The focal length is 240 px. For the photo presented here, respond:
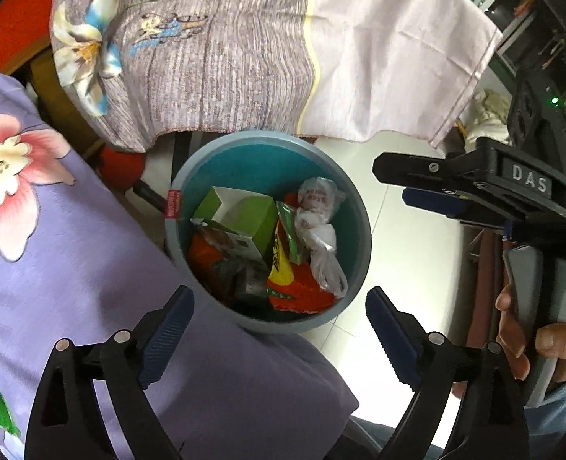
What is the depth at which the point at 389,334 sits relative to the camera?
0.082m

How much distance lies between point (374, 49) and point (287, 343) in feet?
1.577

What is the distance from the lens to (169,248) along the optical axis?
7.43 inches

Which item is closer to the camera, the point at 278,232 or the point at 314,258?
the point at 314,258

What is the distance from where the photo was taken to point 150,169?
641 millimetres

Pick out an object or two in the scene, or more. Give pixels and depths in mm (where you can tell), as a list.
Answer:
- blue bin [356,223]: 289 mm
- green carton [246,216]: 264 mm
- grey striped cloth [216,62]: 238 mm
- knotted clear plastic bag [319,227]
- purple floral cushion [78,269]: 100 mm

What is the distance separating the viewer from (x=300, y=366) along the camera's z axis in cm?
17.1

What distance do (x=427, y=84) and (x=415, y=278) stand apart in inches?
29.04

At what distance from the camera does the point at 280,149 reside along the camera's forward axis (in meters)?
0.290

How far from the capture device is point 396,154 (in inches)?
4.60

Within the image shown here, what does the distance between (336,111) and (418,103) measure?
0.216m

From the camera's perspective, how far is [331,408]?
0.134m

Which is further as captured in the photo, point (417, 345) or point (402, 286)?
point (402, 286)

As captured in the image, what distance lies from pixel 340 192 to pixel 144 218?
0.554 metres

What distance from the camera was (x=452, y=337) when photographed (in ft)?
2.652

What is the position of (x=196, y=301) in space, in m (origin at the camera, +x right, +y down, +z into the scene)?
(-0.057, 0.048, 0.143)

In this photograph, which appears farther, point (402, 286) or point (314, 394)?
point (402, 286)

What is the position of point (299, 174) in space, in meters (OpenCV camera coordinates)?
(0.023, -0.076, 0.317)
